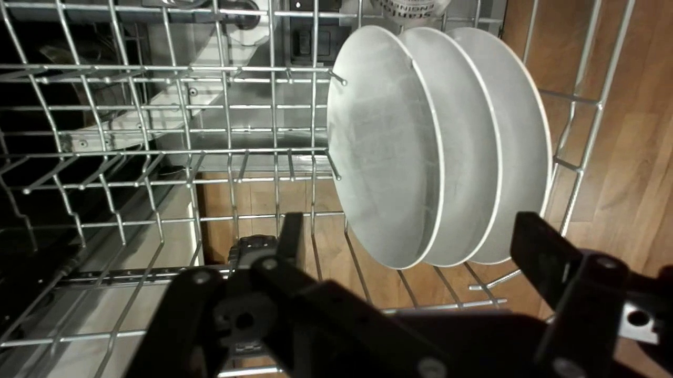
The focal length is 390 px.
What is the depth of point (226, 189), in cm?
106.7
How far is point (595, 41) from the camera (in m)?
1.01
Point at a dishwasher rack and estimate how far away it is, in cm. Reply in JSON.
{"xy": [122, 80], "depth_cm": 36.1}
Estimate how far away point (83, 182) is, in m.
0.40
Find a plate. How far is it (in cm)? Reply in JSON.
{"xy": [384, 143], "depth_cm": 31.1}
